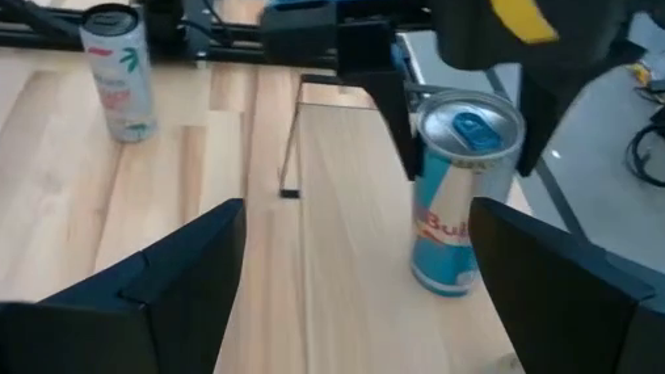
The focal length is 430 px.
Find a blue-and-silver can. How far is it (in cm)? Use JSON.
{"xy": [471, 124], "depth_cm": 21.4}
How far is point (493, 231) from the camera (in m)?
0.095
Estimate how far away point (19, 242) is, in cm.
40.9
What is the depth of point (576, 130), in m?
2.058
